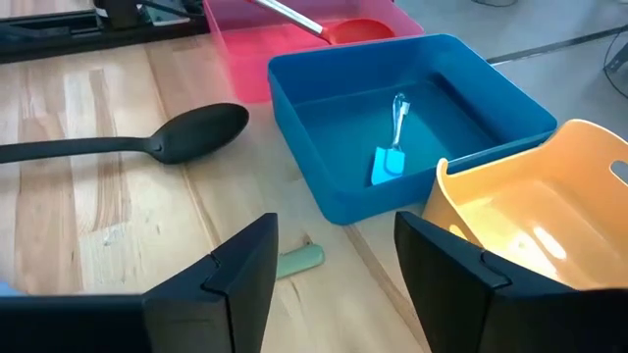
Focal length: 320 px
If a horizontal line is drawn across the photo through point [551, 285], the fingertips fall above it.
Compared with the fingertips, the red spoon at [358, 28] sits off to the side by 0.057 meters right.
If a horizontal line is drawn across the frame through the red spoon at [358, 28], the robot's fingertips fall below it.
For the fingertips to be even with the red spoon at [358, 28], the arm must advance 0.416 meters.
